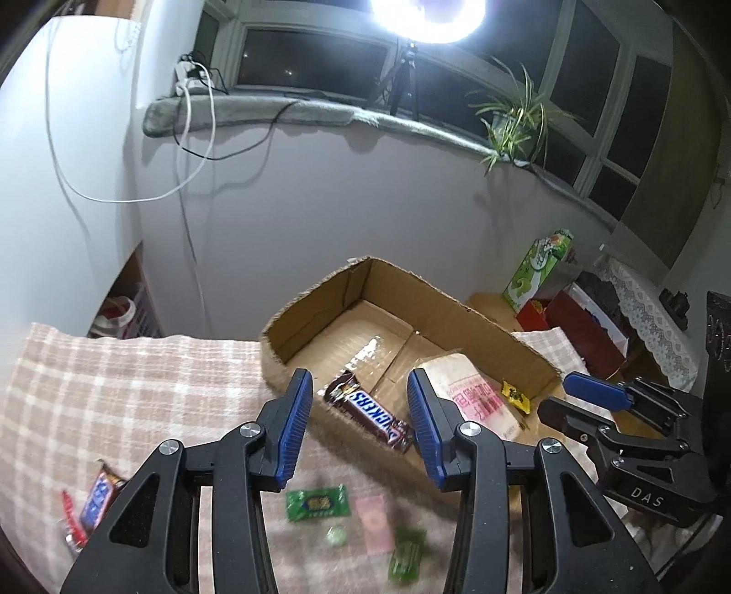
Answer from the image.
depth to the pink sachet at [377, 526] = 16.1 centimetres
the open cardboard box at [462, 315] observed depth = 27.9 centimetres
depth to the point at [395, 215] = 62.3 centimetres
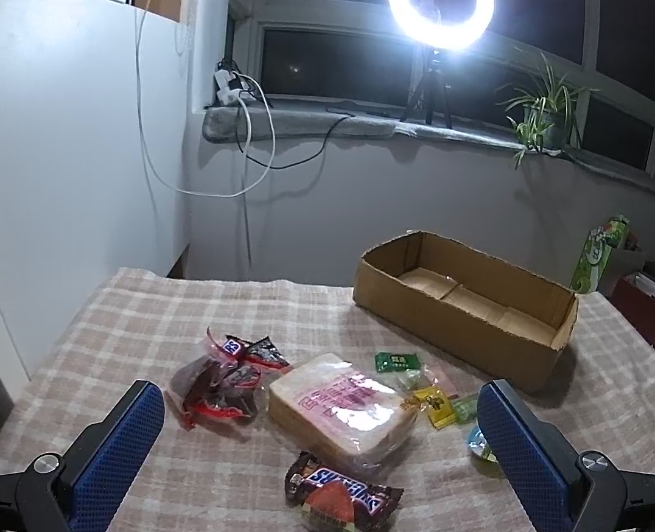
depth to the point at [162, 30] = 51.8 centimetres
the round jelly cup at [329, 515] observed depth = 19.3 centimetres
depth to the empty cardboard box at [462, 320] = 35.8 centimetres
